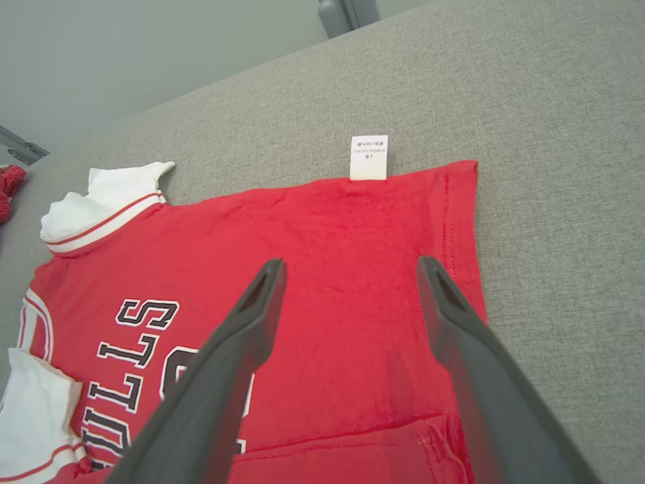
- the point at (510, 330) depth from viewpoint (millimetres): 173
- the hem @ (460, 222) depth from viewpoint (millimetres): 185
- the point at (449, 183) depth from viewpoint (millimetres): 201
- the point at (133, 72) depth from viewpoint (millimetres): 791
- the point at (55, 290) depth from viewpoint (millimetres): 343
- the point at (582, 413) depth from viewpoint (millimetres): 150
